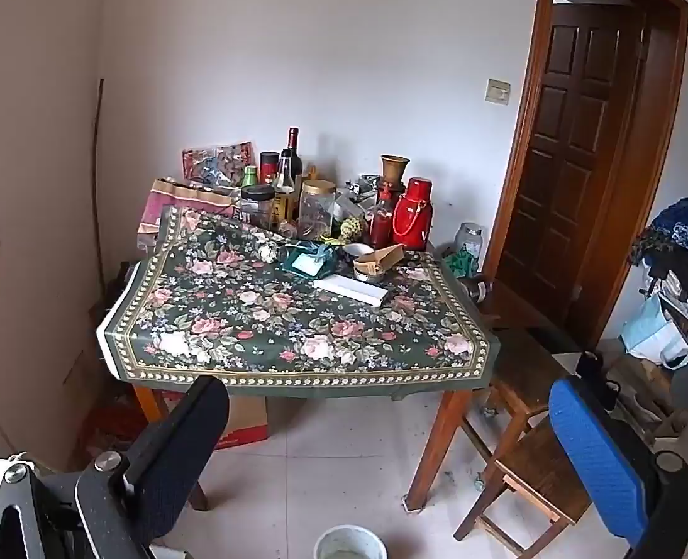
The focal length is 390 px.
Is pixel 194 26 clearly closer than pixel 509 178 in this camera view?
Yes

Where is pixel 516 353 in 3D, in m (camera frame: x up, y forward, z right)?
(-0.229, 1.072, 0.517)

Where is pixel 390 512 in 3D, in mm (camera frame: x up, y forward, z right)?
(-716, 1023, 122)

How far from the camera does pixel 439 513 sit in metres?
1.022

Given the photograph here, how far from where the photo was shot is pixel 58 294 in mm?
947

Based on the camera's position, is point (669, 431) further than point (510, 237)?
No

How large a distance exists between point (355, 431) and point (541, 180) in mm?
1701

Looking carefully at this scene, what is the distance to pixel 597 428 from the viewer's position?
0.078 metres

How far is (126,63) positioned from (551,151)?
208.3 cm

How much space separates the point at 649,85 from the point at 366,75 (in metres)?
1.338

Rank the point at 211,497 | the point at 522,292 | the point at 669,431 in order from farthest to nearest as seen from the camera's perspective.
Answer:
the point at 522,292 → the point at 669,431 → the point at 211,497

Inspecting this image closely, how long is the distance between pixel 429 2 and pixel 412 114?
0.387m

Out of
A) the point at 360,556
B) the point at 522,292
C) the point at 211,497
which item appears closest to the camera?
the point at 360,556

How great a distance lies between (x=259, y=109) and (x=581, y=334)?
1901mm

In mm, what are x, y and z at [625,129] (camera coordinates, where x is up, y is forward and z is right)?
(720, 1373, 1319)

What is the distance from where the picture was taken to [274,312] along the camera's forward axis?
0.706 m

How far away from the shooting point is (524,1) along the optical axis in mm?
943

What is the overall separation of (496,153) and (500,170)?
0.064 m

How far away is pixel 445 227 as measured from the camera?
1351 millimetres

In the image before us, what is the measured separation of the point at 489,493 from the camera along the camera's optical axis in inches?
31.13

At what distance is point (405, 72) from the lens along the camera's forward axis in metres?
1.080

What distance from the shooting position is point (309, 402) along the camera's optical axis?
4.596 feet
